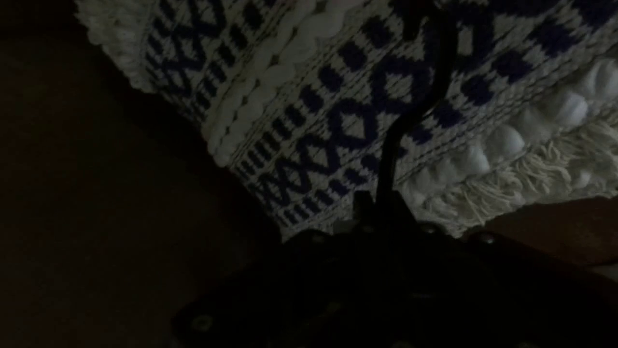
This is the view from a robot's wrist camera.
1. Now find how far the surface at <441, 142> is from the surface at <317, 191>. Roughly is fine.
114 millimeters
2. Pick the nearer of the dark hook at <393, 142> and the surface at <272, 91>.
The dark hook at <393, 142>
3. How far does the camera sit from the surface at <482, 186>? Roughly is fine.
245 millimeters
